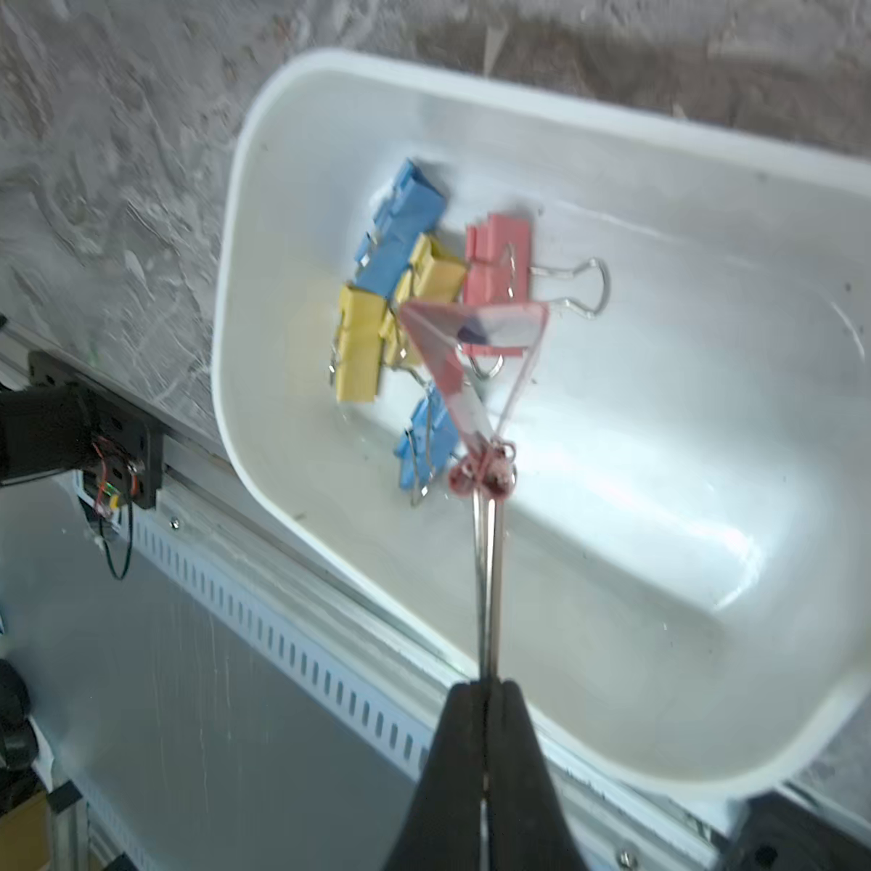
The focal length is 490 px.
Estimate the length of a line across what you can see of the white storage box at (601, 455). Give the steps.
Real size ≈ 16.5 cm
Opposite edges: (544, 727), (672, 120)
Size in pixels = √((672 - 544)² + (727 - 120)²) = 620 px
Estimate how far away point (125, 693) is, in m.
0.480
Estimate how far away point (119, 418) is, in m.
0.370
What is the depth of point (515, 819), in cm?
6.2
